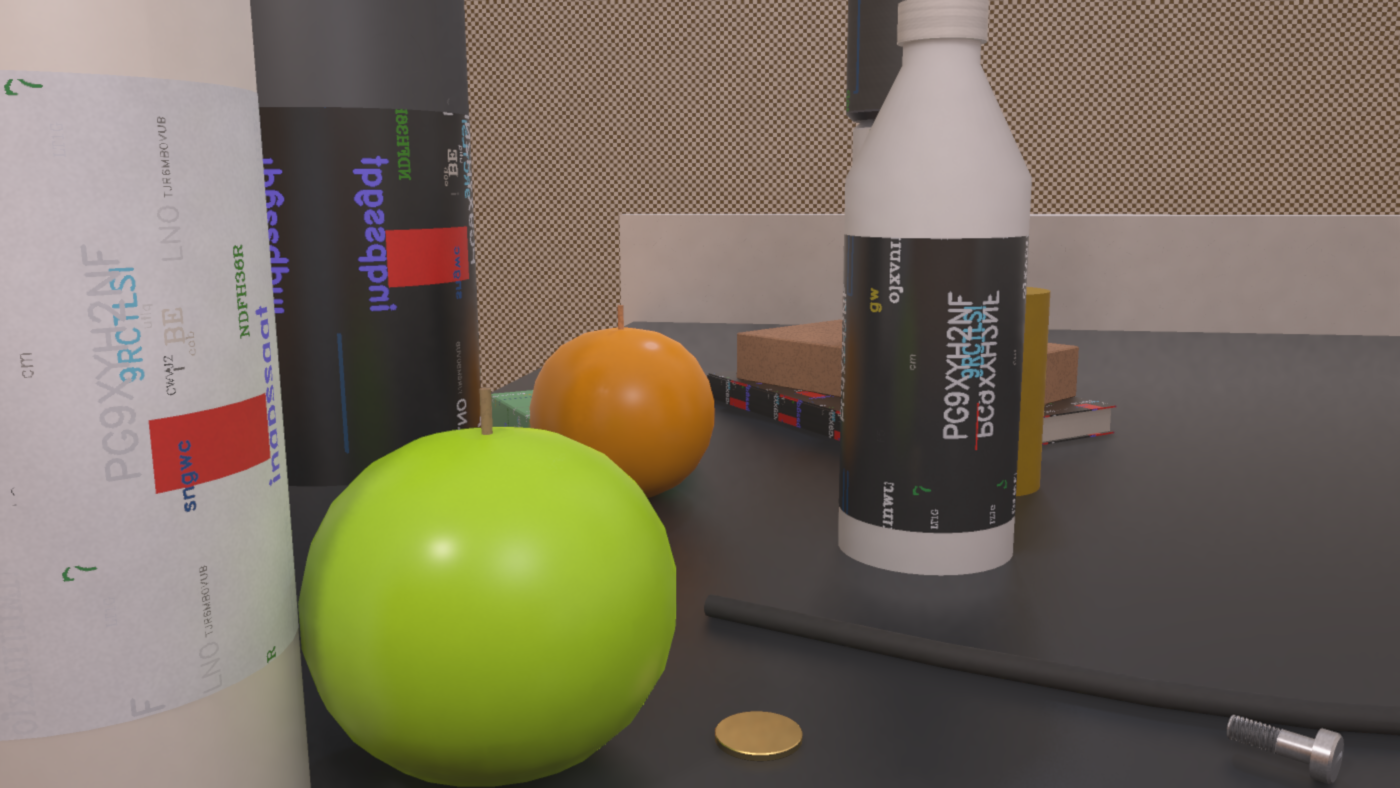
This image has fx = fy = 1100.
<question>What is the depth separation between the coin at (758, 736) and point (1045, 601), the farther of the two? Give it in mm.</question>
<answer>It's 90 mm deeper.</answer>
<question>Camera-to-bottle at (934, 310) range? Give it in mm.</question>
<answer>Approximately 361 mm.</answer>
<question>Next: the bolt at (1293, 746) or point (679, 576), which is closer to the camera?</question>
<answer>The bolt at (1293, 746).</answer>
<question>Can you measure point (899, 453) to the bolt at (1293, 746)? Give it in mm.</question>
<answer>About 154 mm, straight-line.</answer>
